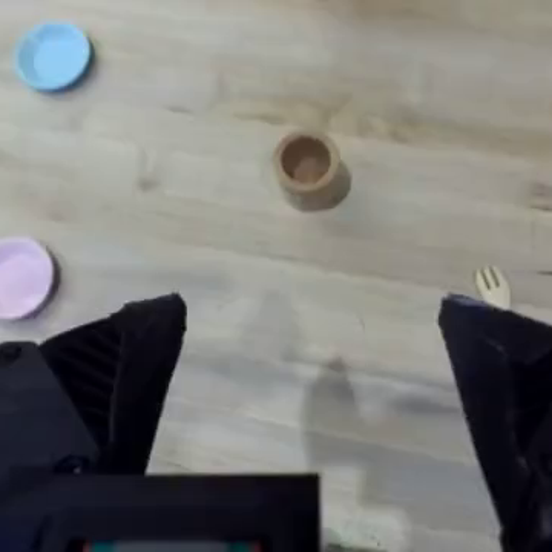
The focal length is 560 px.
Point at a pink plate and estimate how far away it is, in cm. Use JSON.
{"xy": [16, 266], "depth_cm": 53.9}
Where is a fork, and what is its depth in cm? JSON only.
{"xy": [489, 276], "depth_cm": 51.0}
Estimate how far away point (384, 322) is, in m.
0.510
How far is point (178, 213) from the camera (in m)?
0.544
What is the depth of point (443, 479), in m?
0.481
